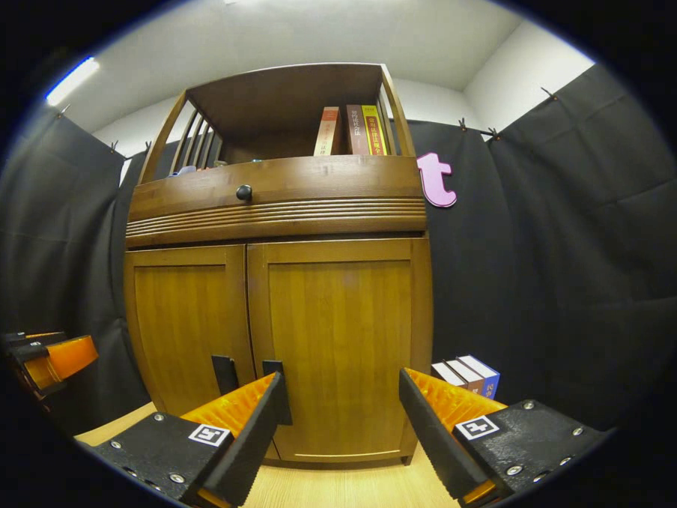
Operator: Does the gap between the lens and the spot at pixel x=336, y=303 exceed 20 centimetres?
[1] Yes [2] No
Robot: [1]
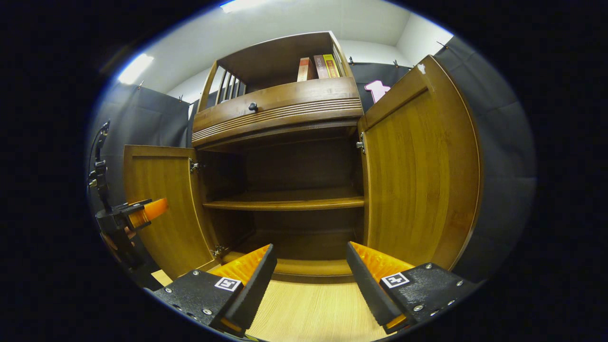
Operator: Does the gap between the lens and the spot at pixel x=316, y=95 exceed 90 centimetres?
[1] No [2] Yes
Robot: [1]
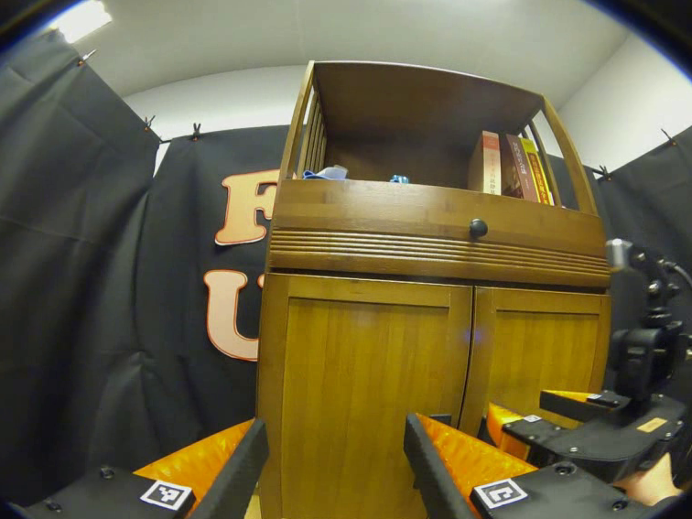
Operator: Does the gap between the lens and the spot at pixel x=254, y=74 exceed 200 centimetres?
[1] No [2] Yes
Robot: [1]
